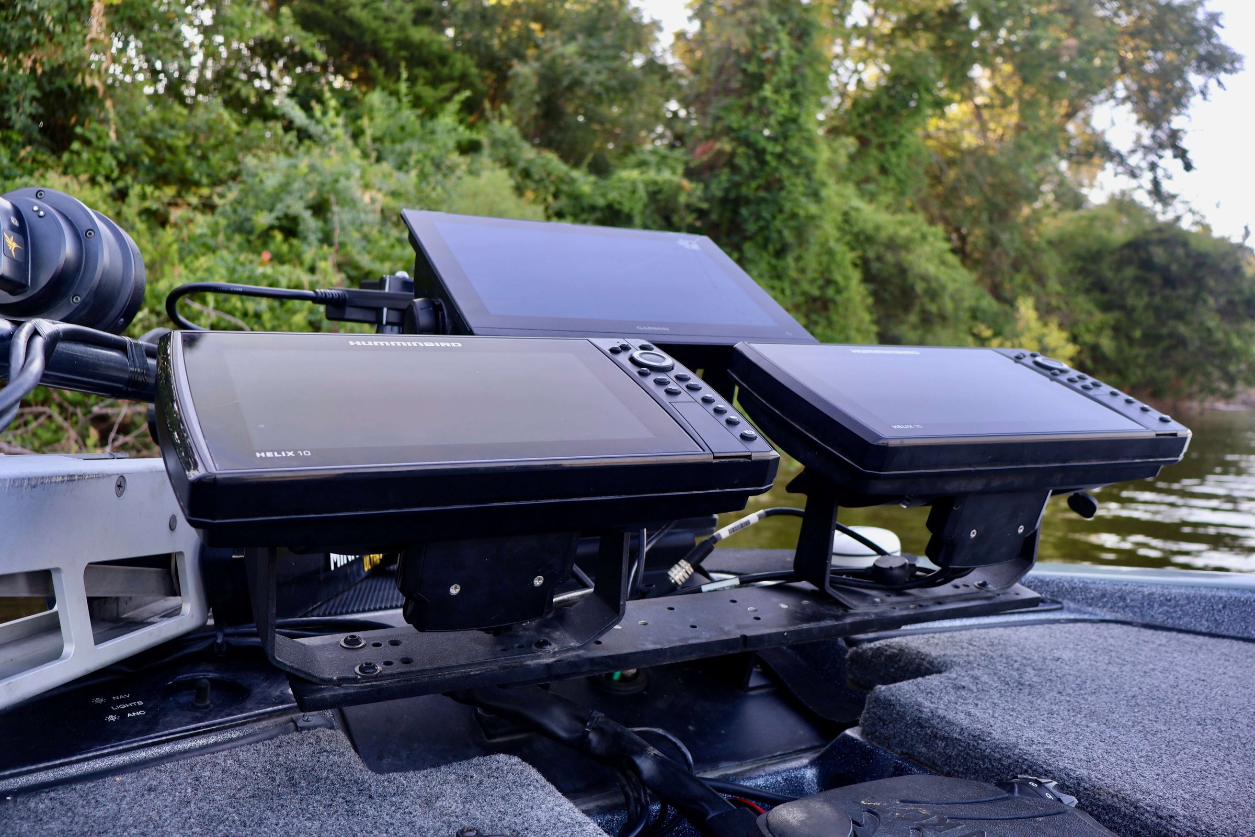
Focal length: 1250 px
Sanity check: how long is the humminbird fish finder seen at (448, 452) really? 11.9 inches
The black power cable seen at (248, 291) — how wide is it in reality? 0.3 inches
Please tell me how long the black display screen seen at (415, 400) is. 10.1 inches
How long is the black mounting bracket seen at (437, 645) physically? 7.7 inches
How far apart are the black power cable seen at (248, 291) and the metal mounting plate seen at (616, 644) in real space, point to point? 13.7 inches
